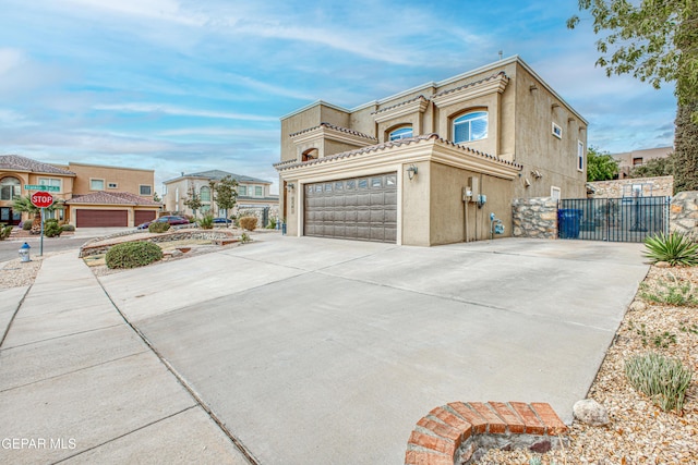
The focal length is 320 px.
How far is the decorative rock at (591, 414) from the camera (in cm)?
213.9
